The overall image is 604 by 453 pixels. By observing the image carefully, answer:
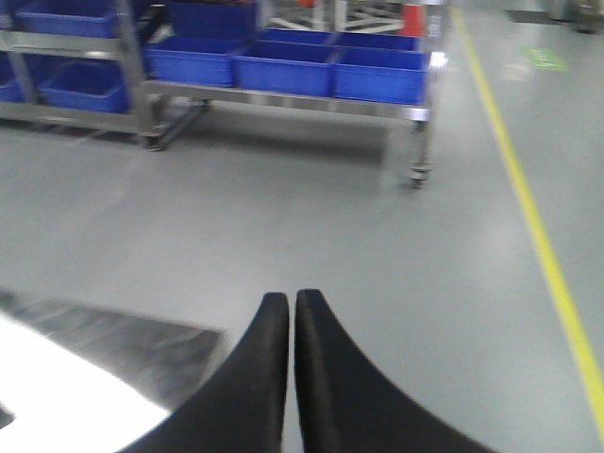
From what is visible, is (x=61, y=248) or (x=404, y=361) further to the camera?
(x=61, y=248)

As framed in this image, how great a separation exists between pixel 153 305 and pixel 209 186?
2.590 ft

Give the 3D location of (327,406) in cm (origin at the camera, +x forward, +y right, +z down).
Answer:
(6.9, 0.5, 2.9)

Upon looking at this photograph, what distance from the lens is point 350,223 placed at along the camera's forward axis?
77.71 inches

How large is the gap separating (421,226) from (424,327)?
58.1 centimetres

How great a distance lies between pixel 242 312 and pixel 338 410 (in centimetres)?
150.5

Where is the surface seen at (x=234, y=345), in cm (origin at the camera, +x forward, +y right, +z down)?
(141.0, -17.1, 42.4)

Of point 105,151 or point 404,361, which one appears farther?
point 105,151

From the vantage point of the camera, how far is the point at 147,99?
2.406m

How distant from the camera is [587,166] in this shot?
96.49 inches

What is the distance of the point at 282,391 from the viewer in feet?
0.280

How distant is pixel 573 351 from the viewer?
1415 millimetres

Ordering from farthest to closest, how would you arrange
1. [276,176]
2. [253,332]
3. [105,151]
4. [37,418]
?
[105,151]
[276,176]
[37,418]
[253,332]

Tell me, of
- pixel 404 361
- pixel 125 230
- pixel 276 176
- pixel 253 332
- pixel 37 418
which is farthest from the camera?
pixel 276 176

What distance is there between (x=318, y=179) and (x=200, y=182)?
572 mm

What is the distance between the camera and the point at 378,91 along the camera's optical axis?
211.1 centimetres

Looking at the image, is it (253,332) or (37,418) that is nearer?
(253,332)

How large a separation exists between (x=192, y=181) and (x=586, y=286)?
168.1 cm

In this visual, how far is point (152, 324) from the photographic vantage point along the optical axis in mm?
470

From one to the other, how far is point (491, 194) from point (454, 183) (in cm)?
17.3

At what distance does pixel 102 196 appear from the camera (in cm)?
212.3

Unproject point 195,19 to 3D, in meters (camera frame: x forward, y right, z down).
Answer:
(2.471, -0.503, -0.984)

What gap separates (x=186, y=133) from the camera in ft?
8.938
